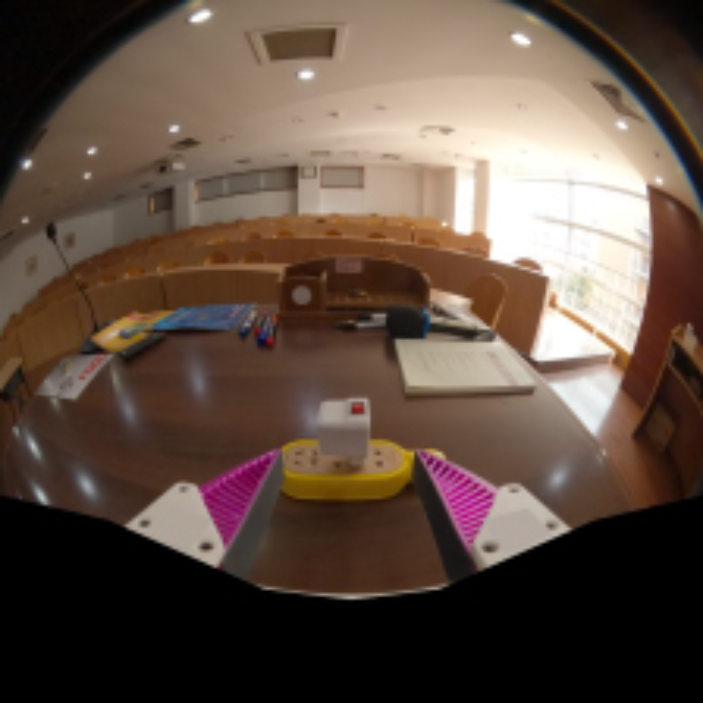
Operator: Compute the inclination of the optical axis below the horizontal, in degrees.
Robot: 28 degrees
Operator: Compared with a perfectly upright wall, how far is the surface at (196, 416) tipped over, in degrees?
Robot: 90 degrees
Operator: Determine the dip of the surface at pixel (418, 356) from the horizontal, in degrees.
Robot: 1 degree
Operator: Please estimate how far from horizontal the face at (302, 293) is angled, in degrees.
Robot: 80 degrees
